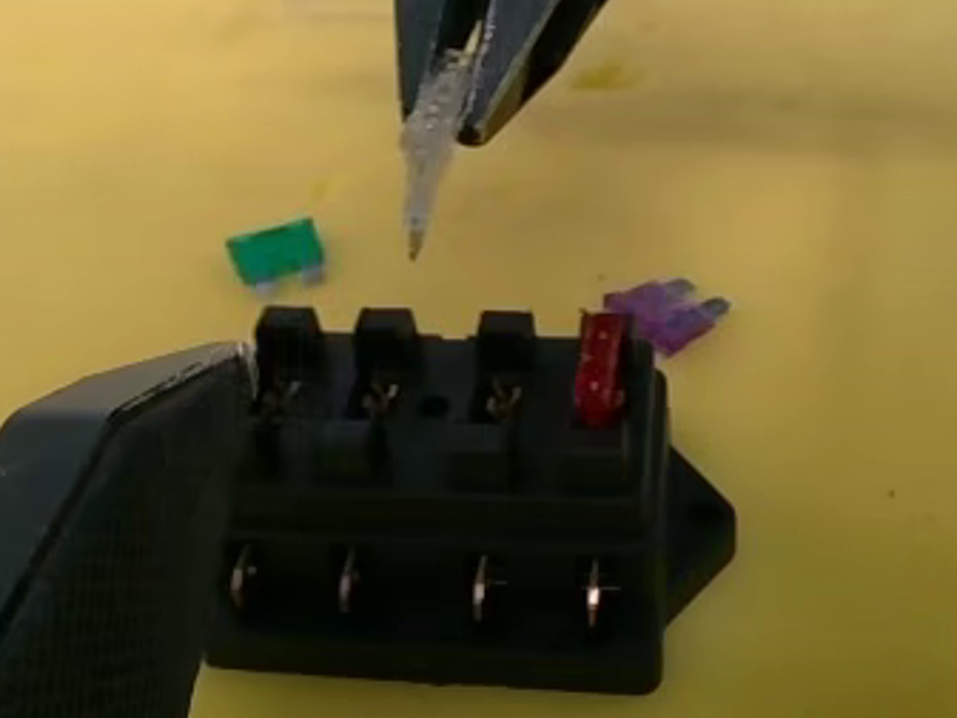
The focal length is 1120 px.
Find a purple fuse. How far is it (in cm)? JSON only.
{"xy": [665, 314], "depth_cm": 20.6}
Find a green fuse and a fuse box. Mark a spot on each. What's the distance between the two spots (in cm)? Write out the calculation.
Green fuse: pixel (277, 252), depth ≈ 23.1 cm
Fuse box: pixel (459, 502), depth ≈ 14.2 cm
Offset across the image ≈ 5.5 cm
Depth offset = 23.1 − 14.2 = 8.9 cm
Total distance = √(offset across the image² + depth offset²) = √(5.5² + 8.9²) = 10.5 cm
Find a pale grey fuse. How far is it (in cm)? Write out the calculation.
Pixel: (422, 169)
Edges: (404, 226), (451, 50)
Span in the image = √((451 − 404)² + (226 − 50)²) = 182 px
Real span ≈ 2.0 cm
Distance from the camera = focal length × real span / span in the image = 1120 × 2.0 / 182 = 12.3 cm
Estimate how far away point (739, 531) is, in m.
0.163
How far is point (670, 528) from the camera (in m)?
0.159
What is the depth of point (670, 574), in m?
0.151
